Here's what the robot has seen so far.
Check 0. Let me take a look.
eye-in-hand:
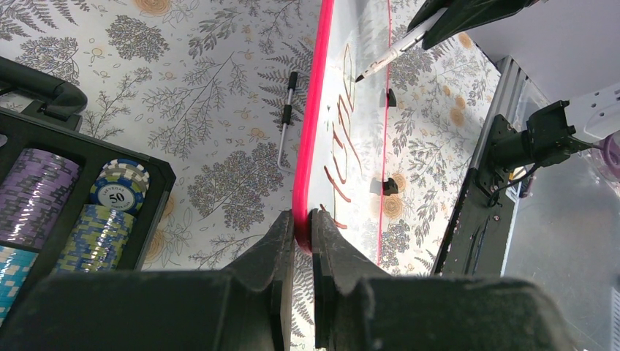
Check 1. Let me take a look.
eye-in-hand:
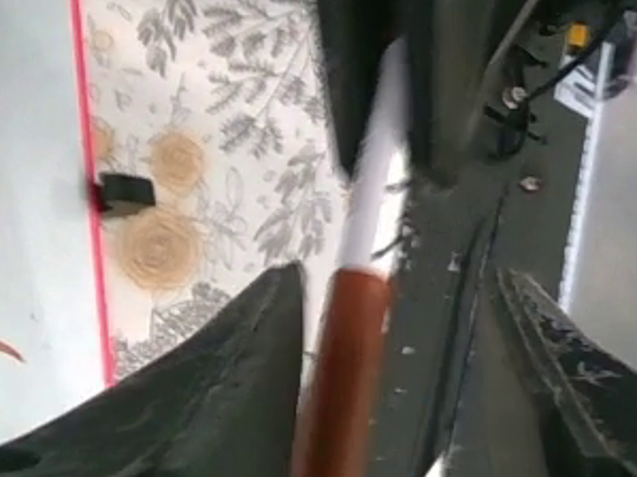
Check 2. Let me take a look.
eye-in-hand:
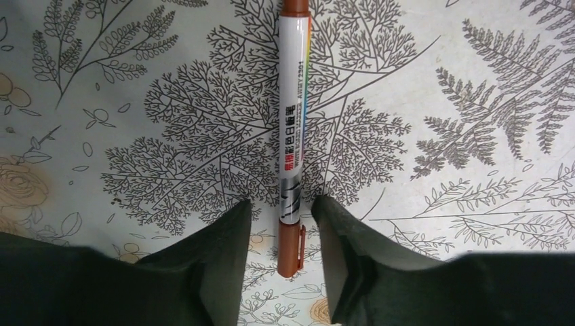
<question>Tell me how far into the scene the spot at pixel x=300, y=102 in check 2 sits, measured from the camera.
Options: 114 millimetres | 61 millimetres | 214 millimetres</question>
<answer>114 millimetres</answer>
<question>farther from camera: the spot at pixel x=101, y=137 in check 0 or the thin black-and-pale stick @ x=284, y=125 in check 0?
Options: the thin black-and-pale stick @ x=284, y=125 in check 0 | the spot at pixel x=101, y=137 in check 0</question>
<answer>the thin black-and-pale stick @ x=284, y=125 in check 0</answer>
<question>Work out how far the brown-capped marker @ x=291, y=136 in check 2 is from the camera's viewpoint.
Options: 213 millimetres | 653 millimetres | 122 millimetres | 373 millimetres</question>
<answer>122 millimetres</answer>
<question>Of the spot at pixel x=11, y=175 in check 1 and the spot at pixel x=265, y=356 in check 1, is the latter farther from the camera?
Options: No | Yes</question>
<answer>No</answer>
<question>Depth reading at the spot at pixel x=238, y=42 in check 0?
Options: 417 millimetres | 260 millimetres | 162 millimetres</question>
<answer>417 millimetres</answer>
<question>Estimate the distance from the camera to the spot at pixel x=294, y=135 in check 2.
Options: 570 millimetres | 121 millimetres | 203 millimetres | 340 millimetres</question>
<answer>121 millimetres</answer>
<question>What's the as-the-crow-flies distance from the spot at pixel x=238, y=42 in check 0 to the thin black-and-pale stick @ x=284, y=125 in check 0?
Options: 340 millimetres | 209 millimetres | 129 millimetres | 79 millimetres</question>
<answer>129 millimetres</answer>
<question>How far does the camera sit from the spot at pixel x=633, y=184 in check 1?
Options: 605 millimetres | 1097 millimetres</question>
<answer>605 millimetres</answer>
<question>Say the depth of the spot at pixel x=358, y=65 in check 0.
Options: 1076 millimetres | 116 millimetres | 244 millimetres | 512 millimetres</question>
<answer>244 millimetres</answer>
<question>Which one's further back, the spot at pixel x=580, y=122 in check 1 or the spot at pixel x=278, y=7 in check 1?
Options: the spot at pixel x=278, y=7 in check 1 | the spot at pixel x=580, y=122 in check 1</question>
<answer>the spot at pixel x=580, y=122 in check 1</answer>
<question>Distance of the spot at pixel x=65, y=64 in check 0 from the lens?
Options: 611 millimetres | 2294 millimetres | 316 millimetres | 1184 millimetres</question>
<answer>316 millimetres</answer>
